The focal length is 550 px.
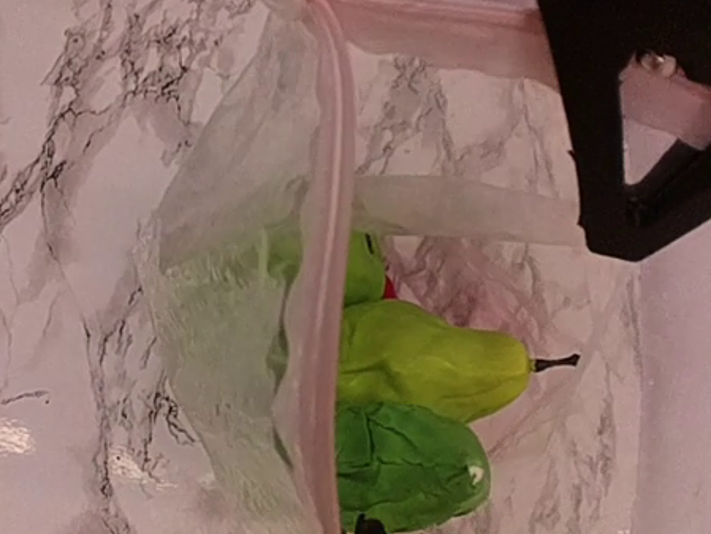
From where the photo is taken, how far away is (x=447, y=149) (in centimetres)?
46.2

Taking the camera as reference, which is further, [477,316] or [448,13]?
[477,316]

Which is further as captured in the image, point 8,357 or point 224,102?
point 224,102

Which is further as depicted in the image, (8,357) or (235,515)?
(235,515)

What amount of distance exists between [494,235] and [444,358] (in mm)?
305

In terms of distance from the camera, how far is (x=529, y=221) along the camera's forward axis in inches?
19.61

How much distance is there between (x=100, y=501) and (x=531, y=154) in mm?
482

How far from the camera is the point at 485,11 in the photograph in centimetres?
7.9

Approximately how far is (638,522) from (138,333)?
54.6cm

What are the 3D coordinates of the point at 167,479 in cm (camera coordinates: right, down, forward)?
(-10.7, 12.2, 28.4)

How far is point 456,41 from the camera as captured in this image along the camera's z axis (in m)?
0.085

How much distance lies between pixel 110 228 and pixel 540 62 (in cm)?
28.0

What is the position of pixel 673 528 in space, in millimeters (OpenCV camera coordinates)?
(349, 281, 479)

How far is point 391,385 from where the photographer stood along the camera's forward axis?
179mm

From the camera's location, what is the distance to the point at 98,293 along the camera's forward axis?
11.37 inches

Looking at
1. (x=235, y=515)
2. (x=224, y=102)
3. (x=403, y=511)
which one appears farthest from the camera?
(x=224, y=102)

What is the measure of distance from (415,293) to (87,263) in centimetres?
23.2

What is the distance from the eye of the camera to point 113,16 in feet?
1.076

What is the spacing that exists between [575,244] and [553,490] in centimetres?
24.2

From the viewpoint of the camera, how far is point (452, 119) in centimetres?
47.5

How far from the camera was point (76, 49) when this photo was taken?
0.310 metres

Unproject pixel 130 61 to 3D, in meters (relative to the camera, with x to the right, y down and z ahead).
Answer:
(-0.151, -0.140, 0.329)

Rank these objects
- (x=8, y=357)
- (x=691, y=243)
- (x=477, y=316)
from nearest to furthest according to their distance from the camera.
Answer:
(x=8, y=357), (x=477, y=316), (x=691, y=243)
